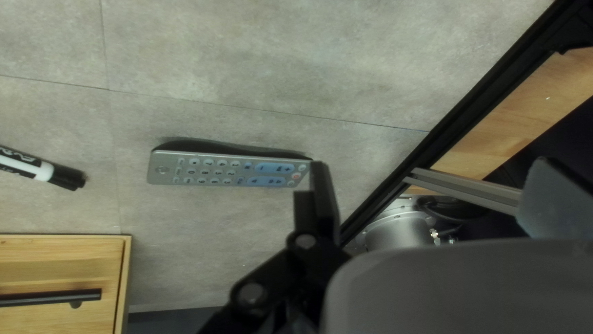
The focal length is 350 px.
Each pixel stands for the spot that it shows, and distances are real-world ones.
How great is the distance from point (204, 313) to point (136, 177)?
0.639 metres

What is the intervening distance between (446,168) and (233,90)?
0.294m

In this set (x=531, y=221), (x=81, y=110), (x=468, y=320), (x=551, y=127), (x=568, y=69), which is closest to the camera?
(x=468, y=320)

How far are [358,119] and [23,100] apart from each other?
0.268 metres

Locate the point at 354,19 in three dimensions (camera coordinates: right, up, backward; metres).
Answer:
(0.040, 0.102, -0.247)

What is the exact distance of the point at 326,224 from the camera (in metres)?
0.114

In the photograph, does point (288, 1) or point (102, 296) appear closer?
point (288, 1)

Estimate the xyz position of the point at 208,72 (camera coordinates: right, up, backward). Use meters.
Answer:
(-0.065, 0.070, -0.264)

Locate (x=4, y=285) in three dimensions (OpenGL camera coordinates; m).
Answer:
(-0.304, -0.123, -0.367)

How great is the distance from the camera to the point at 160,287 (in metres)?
0.630

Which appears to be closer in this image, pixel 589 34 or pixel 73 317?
pixel 589 34

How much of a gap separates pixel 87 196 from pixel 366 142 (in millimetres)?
294

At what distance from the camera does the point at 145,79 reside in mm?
260

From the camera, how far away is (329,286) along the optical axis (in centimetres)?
8.4

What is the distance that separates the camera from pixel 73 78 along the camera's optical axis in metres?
0.250

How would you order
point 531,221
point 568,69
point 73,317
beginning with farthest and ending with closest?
point 73,317, point 568,69, point 531,221

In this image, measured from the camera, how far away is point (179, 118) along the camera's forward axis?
11.73 inches

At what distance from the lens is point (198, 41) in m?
0.242

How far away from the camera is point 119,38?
9.10 inches

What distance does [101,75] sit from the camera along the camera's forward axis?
251 millimetres

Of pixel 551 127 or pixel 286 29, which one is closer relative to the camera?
pixel 286 29

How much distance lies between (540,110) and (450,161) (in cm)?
10.5
